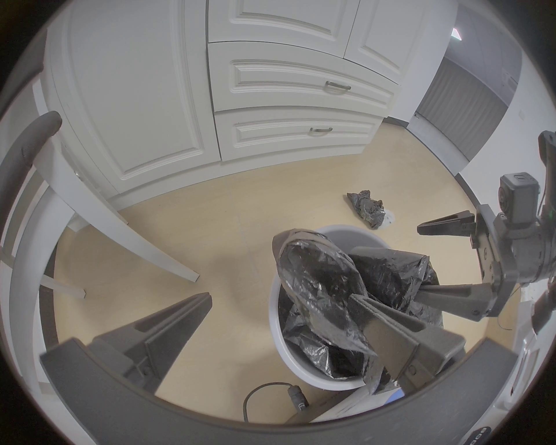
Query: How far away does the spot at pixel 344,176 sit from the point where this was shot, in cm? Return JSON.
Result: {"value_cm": 66.1}
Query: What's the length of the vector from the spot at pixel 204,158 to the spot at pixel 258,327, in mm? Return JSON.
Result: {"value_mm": 536}
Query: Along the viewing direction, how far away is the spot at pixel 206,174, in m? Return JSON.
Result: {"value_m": 0.519}
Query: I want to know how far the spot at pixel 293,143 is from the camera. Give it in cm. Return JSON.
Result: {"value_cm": 55.5}
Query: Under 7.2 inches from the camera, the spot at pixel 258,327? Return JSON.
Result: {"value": false}
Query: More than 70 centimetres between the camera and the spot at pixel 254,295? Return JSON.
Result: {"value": false}
